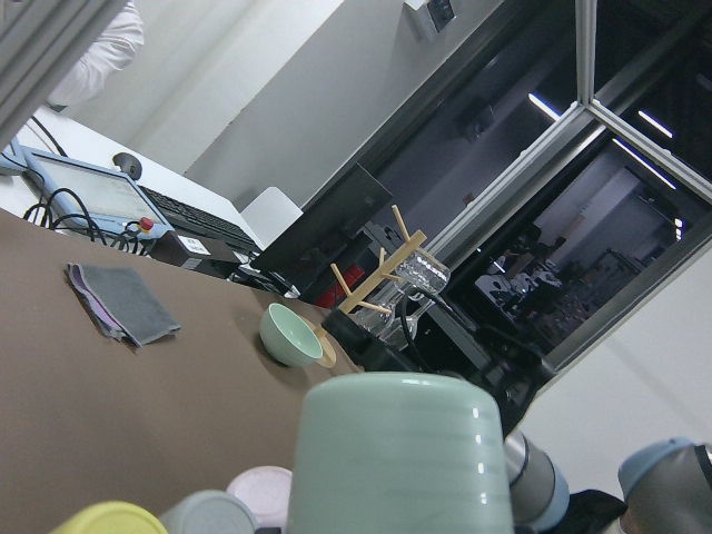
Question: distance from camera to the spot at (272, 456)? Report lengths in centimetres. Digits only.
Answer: 68.3

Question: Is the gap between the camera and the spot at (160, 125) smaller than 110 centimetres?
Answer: nope

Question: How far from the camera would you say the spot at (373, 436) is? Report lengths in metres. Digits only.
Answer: 0.105

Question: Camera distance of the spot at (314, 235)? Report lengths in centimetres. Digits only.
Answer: 120.2

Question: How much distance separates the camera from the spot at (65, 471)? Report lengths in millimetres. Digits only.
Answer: 433

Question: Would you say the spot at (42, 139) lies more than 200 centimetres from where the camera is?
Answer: nope

